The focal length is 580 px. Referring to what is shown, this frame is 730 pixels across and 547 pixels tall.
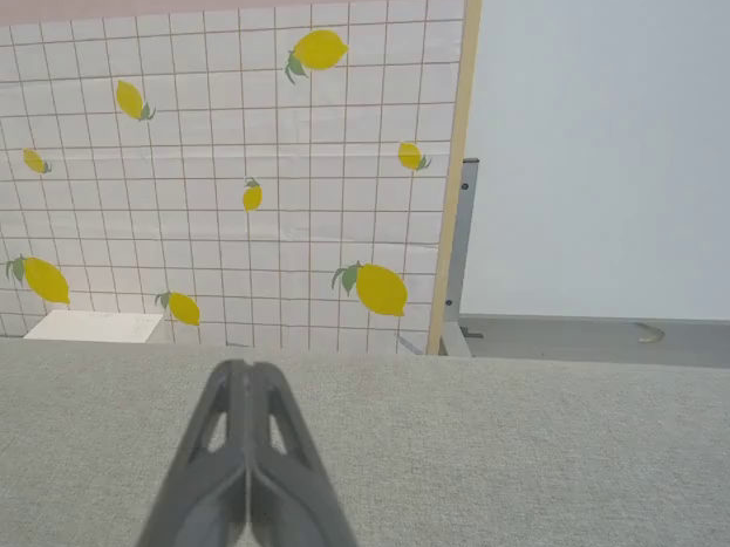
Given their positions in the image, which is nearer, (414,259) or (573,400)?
(573,400)

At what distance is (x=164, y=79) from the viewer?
2.760 feet

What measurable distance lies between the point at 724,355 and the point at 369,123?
80.8 centimetres

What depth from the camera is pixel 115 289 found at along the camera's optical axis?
3.169 feet

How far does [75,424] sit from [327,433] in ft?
0.529

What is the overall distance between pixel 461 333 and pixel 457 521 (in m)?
0.859

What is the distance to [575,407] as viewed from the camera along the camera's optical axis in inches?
16.09

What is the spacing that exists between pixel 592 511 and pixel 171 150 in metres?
0.765

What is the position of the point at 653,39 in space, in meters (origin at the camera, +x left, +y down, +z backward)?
(-0.422, -0.349, -1.012)

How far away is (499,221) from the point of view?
3.668 feet

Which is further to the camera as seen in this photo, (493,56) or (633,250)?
(633,250)

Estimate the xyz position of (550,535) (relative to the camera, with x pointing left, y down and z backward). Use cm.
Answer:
(-8.7, 12.6, -29.4)

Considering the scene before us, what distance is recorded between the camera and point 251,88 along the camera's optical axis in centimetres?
85.0

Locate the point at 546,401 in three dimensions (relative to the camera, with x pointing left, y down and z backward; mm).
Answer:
(-116, 85, -412)

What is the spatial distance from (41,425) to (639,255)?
3.482ft

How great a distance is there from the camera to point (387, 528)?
0.285 m

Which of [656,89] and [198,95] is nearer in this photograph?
[198,95]

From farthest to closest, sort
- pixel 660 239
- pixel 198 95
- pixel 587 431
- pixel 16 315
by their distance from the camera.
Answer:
pixel 660 239, pixel 16 315, pixel 198 95, pixel 587 431

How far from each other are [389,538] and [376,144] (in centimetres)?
67.8

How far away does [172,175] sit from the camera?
893mm

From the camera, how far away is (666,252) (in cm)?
114.5

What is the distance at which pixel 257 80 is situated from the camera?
84.7 centimetres

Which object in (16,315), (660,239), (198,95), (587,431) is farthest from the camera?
(660,239)
